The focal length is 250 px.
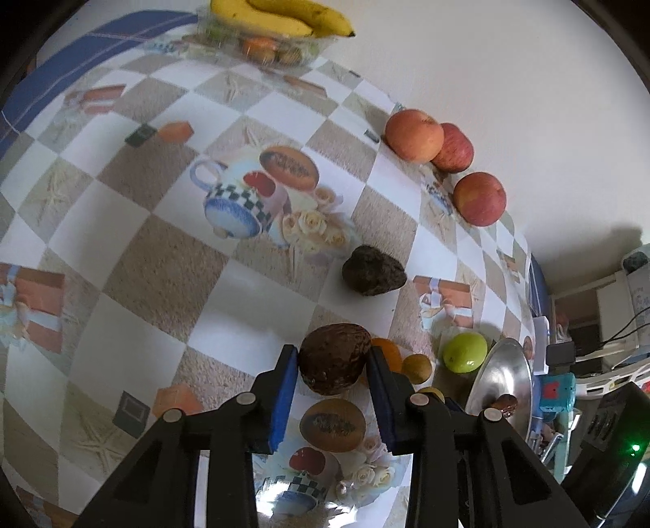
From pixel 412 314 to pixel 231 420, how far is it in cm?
18.0

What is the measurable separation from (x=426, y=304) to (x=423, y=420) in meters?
0.170

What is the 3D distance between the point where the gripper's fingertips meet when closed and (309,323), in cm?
3.8

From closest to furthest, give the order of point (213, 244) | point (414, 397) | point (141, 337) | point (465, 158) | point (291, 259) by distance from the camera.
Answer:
1. point (414, 397)
2. point (141, 337)
3. point (213, 244)
4. point (291, 259)
5. point (465, 158)

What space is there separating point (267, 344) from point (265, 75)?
0.285 meters

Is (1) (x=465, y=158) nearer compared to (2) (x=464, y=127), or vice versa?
(1) (x=465, y=158)

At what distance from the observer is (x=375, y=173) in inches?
8.95

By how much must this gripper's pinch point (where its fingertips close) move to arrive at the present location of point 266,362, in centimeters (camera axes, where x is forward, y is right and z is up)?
(1.4, -3.8, -1.2)

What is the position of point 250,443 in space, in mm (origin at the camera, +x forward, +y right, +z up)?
(62, -24, -48)

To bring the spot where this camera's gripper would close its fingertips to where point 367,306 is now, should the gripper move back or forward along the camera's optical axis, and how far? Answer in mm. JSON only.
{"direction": "forward", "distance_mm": 60}

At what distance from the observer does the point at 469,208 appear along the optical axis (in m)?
0.281

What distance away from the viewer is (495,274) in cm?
29.9

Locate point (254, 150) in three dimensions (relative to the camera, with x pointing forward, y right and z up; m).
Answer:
(0.175, -0.061, 0.109)

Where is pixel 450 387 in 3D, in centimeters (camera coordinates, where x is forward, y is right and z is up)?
(21.6, 12.3, -10.3)

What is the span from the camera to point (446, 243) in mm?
254

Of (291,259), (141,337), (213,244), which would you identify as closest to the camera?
(141,337)

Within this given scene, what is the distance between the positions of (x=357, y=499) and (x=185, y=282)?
203mm

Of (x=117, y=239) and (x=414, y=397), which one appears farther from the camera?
(x=117, y=239)

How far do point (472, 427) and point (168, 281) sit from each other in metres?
0.166

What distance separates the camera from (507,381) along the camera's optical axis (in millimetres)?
272

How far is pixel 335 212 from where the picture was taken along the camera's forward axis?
0.646ft

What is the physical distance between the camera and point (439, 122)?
1.076 feet

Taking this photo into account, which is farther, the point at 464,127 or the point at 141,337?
the point at 464,127

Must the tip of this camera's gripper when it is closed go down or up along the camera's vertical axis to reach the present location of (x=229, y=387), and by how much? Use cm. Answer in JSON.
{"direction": "down", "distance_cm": 2.5}

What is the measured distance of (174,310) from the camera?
0.413 ft

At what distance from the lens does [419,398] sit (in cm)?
7.5

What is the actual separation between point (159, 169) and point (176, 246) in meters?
0.065
